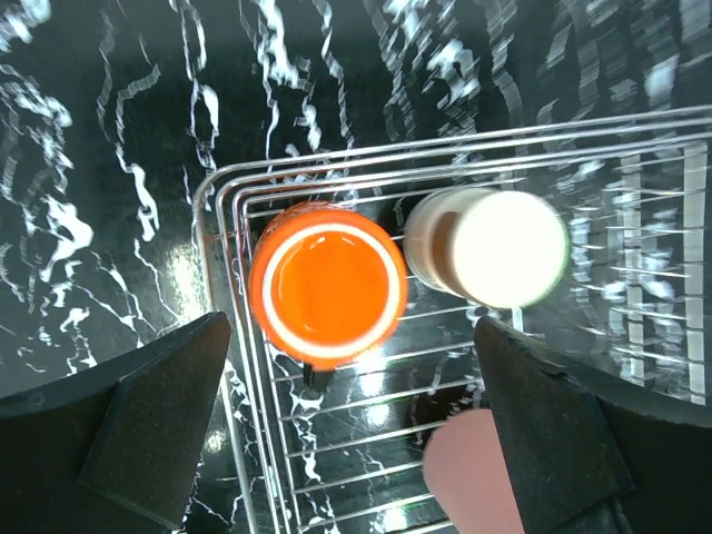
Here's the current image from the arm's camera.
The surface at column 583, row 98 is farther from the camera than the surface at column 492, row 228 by 0.12m.
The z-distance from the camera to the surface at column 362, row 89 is 0.32m.
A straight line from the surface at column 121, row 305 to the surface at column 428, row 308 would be 0.23m long.
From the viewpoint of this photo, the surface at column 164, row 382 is 0.10m away.
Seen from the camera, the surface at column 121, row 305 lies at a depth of 0.31m.
